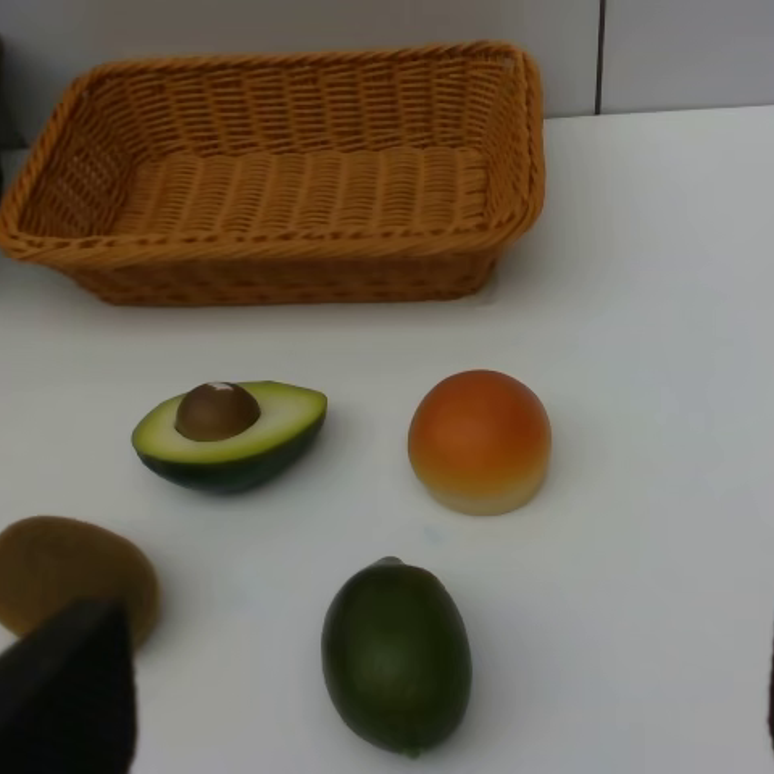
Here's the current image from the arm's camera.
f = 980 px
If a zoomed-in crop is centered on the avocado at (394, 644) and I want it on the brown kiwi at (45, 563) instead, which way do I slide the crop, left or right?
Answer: left
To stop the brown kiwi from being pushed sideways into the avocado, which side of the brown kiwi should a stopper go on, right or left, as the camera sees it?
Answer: right
